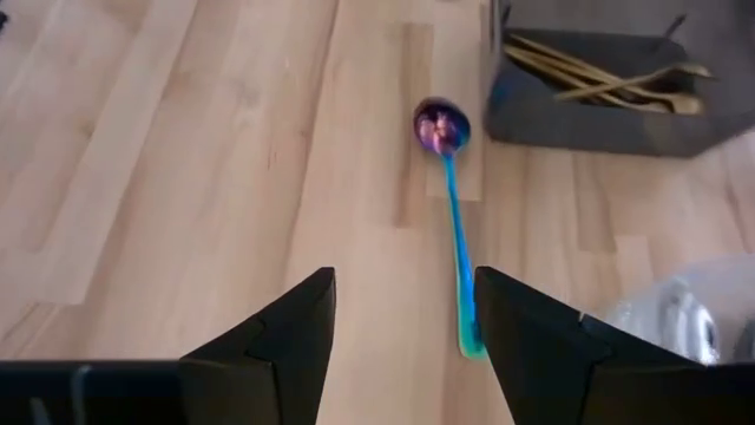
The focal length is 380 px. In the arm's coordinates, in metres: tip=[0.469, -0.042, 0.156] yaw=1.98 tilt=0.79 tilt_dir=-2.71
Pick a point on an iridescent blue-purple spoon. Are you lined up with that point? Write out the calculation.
Iridescent blue-purple spoon: at (454, 224)
Going straight down, the gripper lands at: (396, 341)
Error right in the picture ≈ 0.043 m
Error up in the picture ≈ 0.081 m
Picture right, in the arm's axes = (cos(yaw), sin(yaw)) = (cos(1.98), sin(1.98)) = (-0.398, 0.917)
Picture up, in the arm's axes = (-sin(yaw), cos(yaw)) = (-0.917, -0.398)
Move = error right × picture right + error up × picture up = 0.043 × (-0.398, 0.917) + 0.081 × (-0.917, -0.398) = (-0.091, 0.007) m
Goal = tip + move = (0.469, -0.042) + (-0.091, 0.007) = (0.378, -0.035) m
Distance to move = √((-0.091)² + 0.007²) = 0.091 m
Lined up (within 0.02 m)? 0.091 ≥ 0.02, so no
